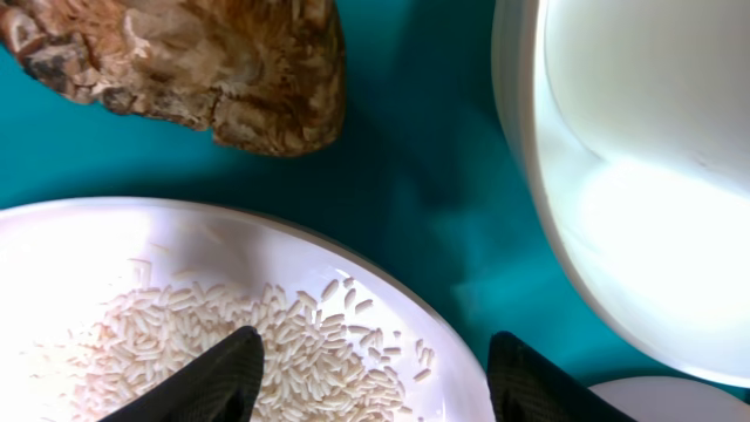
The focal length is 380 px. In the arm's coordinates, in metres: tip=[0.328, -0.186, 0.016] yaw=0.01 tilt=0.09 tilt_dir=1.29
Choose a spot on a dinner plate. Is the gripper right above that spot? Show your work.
Dinner plate: pixel (74, 240)
Spot straight below the gripper: (372, 324)
Error right in the picture ≈ -0.073 m
Error up in the picture ≈ 0.026 m
Picture right, in the arm's axes = (cos(yaw), sin(yaw)) = (cos(0.01), sin(0.01)) = (1.000, 0.010)
Picture up, in the arm's axes = (-sin(yaw), cos(yaw)) = (-0.010, 1.000)
Move = error right · picture right + error up · picture up = -0.073 · (1.000, 0.010) + 0.026 · (-0.010, 1.000) = (-0.073, 0.025) m
Target = tip + move = (0.328, -0.186) + (-0.073, 0.025) = (0.255, -0.161) m
Length of the move = √((-0.073)² + 0.025²) = 0.077 m
Lined up (within 0.02 m)? 0.077 ≥ 0.02, so no
